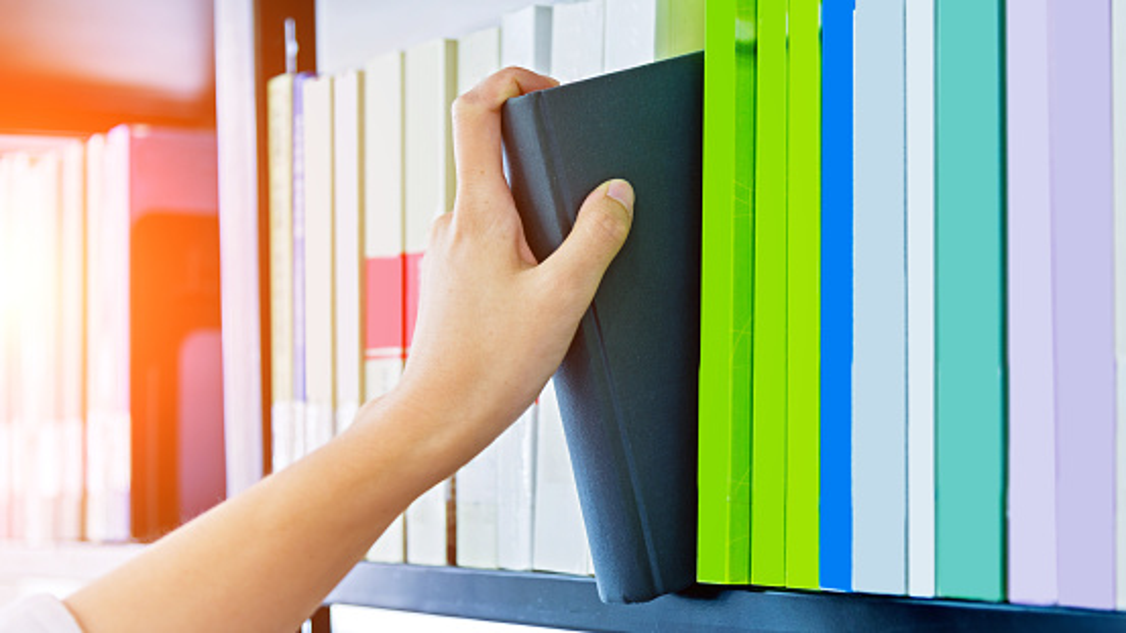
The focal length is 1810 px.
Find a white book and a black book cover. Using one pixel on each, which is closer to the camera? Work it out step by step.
White book: pixel (485, 463), depth ≈ 81.6 cm
Black book cover: pixel (626, 310), depth ≈ 69.8 cm
Compare the depths: 69.8 < 81.6
Answer: black book cover
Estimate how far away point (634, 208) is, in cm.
70.0
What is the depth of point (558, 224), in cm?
69.3
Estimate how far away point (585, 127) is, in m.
0.69
